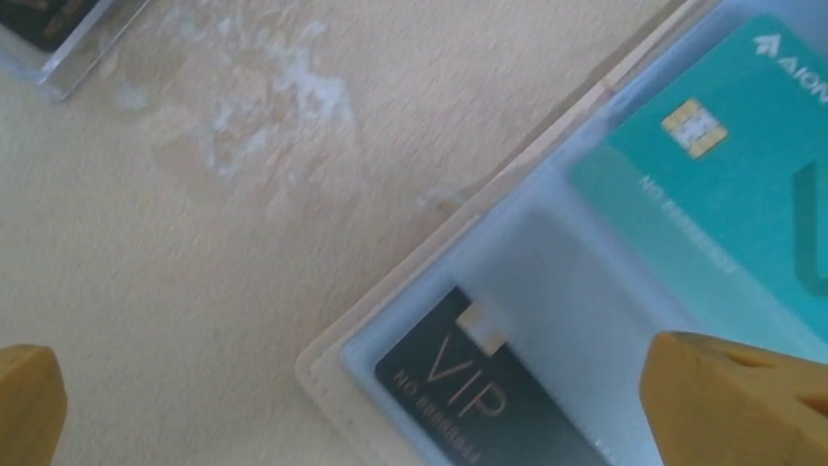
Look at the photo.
Would the gripper fingertips overshoot the card holder @ (555,289) given a forward move of 2 cm?
No.
Is the black VIP card @ (459,382) to the left of the parallel jaws?
No.
Gripper needs to line up with the teal credit card @ (710,182). Right or left?
Right.
As pictured, are the gripper fingers to the left or the right of the card holder @ (555,289)?
Left.
The direction from the teal credit card @ (710,182) to the black VIP card @ (459,382) in the image: down or up?
Down.
